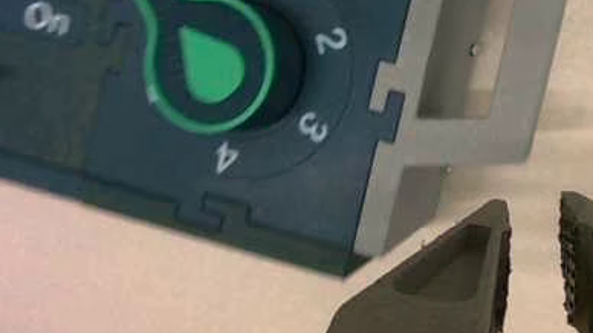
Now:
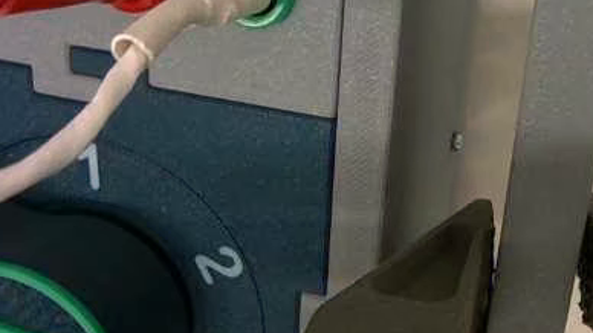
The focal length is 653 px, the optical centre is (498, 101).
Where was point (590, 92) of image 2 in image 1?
[540, 45]
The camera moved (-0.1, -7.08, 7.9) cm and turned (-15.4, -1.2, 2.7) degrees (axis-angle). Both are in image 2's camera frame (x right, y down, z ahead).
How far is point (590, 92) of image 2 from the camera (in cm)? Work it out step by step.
In image 1: (540, 45)
Lens distortion: small
With the camera's turn undone = (540, 45) rotated by (15.4, 1.2, -2.7) degrees = (550, -143)
Disparity in y = -143 - 92 = -235 px
Pixels from centre = -143 - 101 = -244 px
Depth = (focal length · move down - pixels from centre · move ahead) / disparity = (653 · (-7.08) - (-244) · 7.9) / (-235) = (-4623.24 - (-1927.6)) / (-235) = -2695.64 / (-235) = 11.5 cm
